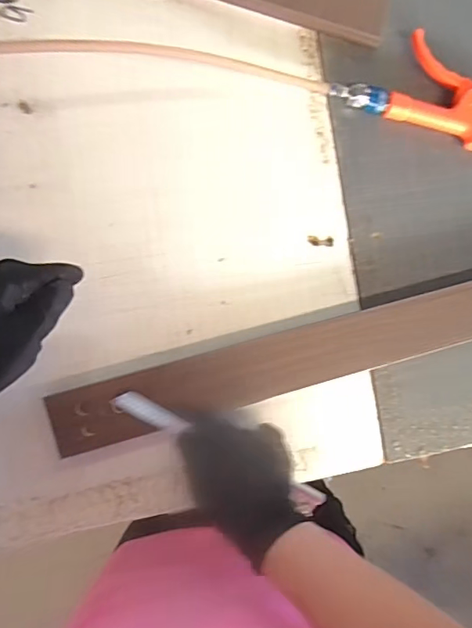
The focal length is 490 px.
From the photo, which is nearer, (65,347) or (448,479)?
(65,347)

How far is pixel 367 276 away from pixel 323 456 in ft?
0.624

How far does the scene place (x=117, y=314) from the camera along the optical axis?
47.5 centimetres

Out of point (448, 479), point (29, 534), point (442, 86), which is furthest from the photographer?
point (448, 479)

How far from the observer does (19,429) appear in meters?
0.449

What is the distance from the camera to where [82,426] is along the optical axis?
0.446 meters

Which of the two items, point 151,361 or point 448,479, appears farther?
point 448,479

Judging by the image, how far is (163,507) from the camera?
18.38 inches

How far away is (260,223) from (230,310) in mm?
92

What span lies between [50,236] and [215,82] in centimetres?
21.4

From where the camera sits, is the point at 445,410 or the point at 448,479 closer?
the point at 445,410

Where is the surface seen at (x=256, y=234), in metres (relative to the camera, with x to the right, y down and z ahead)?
(0.021, -0.078, 0.490)

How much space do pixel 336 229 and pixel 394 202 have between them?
0.232ft

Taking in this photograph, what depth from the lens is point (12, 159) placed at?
47.2cm

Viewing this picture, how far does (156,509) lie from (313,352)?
0.717 feet

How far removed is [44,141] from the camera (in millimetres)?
476

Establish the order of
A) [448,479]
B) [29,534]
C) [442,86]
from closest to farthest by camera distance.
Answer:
1. [29,534]
2. [442,86]
3. [448,479]

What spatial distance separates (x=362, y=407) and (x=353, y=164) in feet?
0.817

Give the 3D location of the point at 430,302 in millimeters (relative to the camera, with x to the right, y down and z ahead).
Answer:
(199, -11, 489)

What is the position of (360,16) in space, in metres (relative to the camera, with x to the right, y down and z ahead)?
(0.122, -0.289, 0.490)

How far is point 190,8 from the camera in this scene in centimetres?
48.7

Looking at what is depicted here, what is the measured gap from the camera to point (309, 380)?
1.571 feet

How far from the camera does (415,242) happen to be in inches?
19.98
